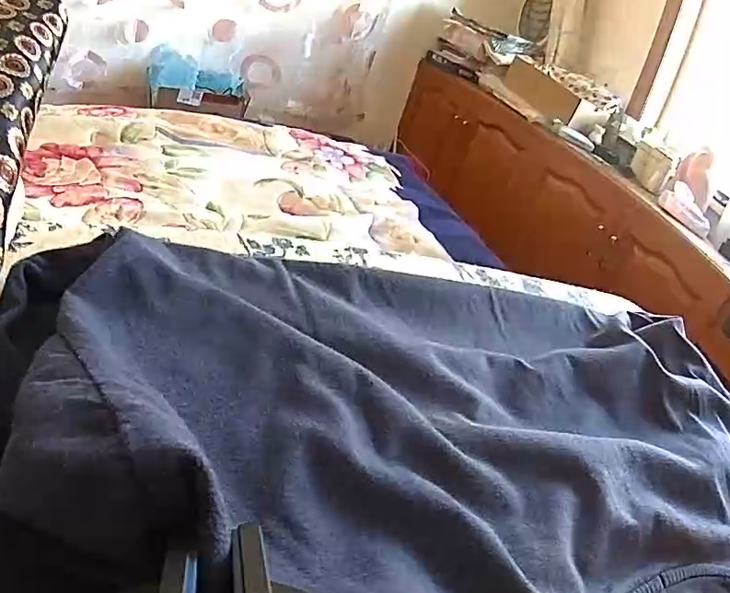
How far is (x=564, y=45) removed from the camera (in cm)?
198.7

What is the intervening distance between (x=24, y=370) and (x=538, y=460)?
0.663 feet

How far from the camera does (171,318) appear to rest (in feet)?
0.68

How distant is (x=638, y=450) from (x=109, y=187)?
84.8cm

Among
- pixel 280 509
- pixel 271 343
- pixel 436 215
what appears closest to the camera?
pixel 280 509

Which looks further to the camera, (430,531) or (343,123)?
(343,123)

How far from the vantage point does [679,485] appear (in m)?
0.26

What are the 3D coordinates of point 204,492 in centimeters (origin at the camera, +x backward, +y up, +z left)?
(-10.7, -3.9, 3.2)

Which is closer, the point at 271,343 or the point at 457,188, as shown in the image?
the point at 271,343

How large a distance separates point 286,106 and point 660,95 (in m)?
1.40

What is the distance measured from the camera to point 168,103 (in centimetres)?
170.0

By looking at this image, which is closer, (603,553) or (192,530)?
(192,530)

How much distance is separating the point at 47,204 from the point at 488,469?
771mm

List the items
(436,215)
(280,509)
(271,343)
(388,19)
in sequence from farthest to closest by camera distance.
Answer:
(388,19), (436,215), (271,343), (280,509)

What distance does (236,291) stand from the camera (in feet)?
0.82

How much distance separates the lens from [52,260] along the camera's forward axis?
0.21 metres

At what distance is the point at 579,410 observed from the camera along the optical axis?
0.957ft

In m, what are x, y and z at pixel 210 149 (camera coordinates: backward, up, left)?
(-1.119, 0.309, 0.301)

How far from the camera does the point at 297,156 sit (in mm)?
1252

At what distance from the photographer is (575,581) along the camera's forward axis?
181 millimetres

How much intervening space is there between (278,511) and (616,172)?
1.71 metres

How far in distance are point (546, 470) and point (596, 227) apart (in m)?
1.48

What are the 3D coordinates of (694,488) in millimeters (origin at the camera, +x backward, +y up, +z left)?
(-264, -90, -188)
